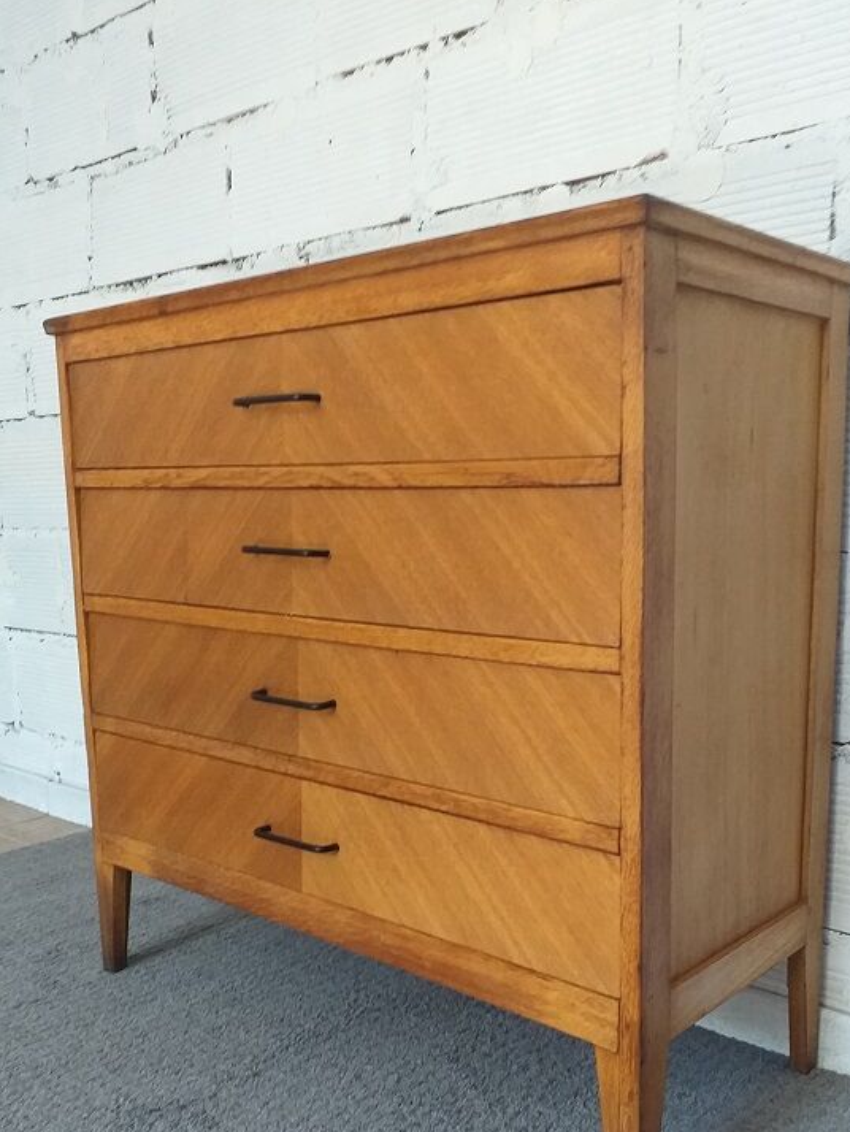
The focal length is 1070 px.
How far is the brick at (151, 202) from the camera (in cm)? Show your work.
Edges: (187, 141), (187, 268)
True span ≈ 22.4 cm
Span in pixels = 268 − 141 = 127 px
Distance = focal length × true span ÷ span in pixels = 1070 × 22.4 ÷ 127 = 188.7 cm
